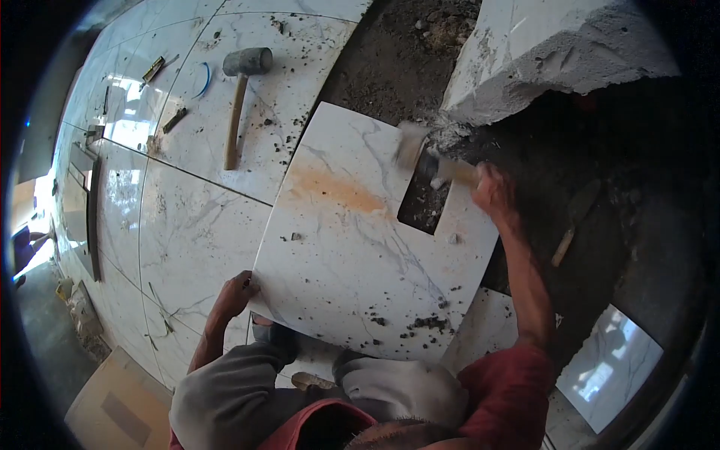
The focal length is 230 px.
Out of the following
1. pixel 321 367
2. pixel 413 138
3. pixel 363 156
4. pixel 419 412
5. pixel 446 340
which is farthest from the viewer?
pixel 321 367

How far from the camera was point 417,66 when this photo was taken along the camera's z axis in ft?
1.400

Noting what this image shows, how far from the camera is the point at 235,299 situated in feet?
1.225

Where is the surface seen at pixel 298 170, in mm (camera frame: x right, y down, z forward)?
(-141, -133, 452)

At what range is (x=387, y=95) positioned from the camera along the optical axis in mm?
449

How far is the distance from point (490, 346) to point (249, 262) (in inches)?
29.34

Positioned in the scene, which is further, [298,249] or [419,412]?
[298,249]

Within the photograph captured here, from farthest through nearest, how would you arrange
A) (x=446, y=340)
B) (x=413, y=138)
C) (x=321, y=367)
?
(x=321, y=367)
(x=446, y=340)
(x=413, y=138)

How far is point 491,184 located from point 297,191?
38.0 centimetres

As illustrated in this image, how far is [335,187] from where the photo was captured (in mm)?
458

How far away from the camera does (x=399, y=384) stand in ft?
0.737

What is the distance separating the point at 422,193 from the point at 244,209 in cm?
41.5

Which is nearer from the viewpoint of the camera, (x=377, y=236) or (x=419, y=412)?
(x=419, y=412)

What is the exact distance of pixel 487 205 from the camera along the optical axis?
387mm

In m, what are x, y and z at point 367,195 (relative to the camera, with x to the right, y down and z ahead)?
(0.002, -0.079, 0.463)

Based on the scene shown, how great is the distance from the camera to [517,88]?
0.204m

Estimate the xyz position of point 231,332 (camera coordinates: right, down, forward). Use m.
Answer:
(-0.405, 0.293, 0.557)

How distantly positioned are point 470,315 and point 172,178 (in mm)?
921

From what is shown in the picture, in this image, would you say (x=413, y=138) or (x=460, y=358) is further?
(x=460, y=358)

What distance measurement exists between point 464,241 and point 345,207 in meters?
0.272

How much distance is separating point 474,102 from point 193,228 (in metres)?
0.699

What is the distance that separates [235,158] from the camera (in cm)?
45.5

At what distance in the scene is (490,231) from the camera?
48.5 cm
